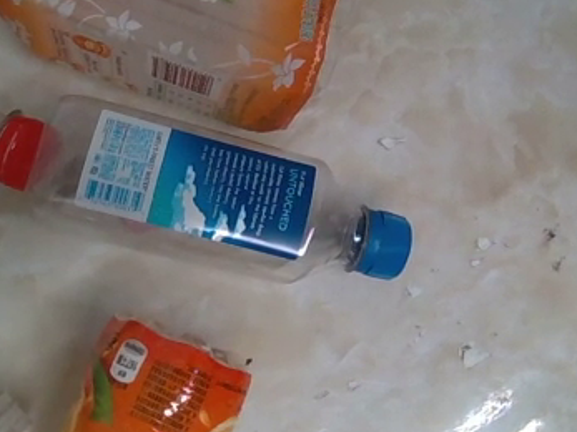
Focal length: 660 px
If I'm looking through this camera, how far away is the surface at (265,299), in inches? 12.4 in
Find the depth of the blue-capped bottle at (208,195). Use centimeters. 25.9 cm
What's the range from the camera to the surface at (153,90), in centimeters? 29.9 cm
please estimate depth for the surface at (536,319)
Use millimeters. 343 mm
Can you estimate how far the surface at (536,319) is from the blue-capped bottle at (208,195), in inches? 7.5 in
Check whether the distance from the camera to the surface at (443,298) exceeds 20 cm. yes
